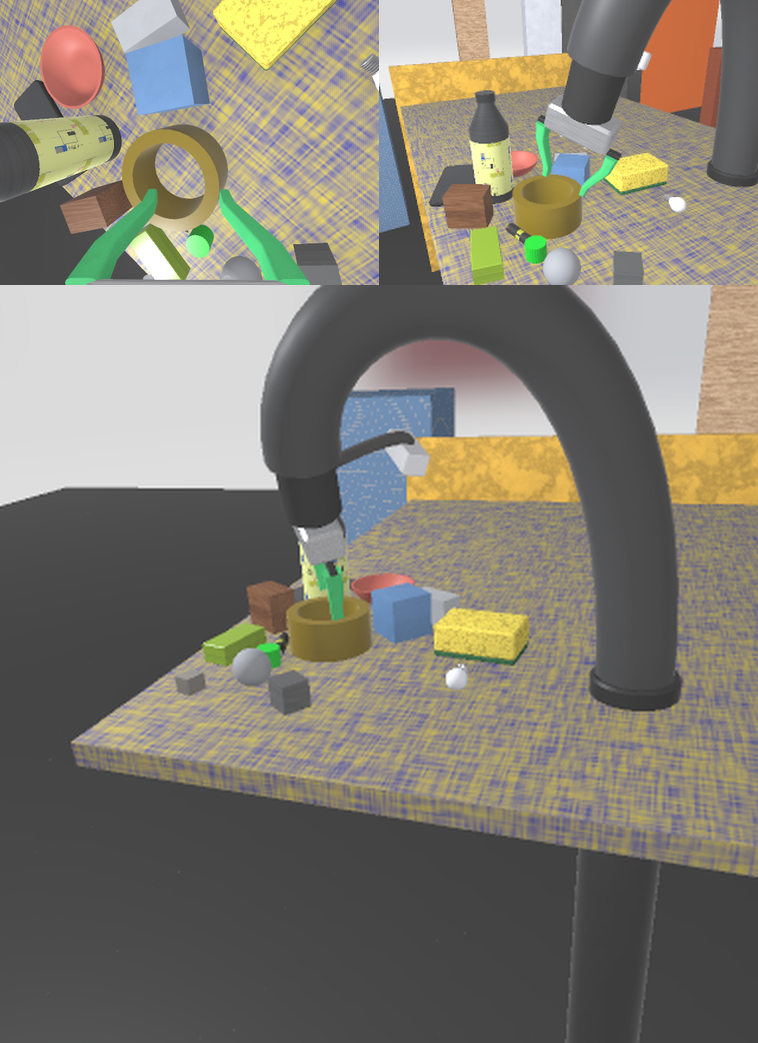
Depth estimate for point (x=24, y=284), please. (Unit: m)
Maybe 1.692 meters.
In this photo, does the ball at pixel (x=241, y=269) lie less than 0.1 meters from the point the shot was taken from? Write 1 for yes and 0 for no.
0
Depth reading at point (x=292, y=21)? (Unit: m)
Around 0.156 meters.
